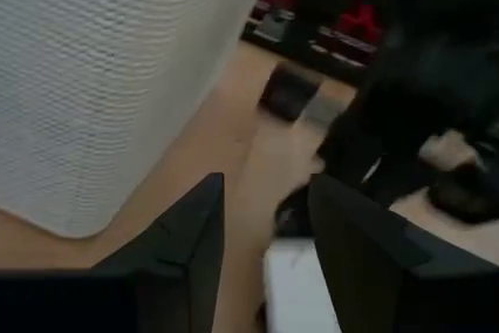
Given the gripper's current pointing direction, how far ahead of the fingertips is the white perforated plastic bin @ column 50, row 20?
7.7 cm
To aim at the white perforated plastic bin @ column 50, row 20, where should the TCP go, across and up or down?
9.2 cm to the left / 4.2 cm up
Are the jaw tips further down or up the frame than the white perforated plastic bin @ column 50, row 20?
down
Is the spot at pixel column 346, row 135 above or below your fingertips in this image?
above
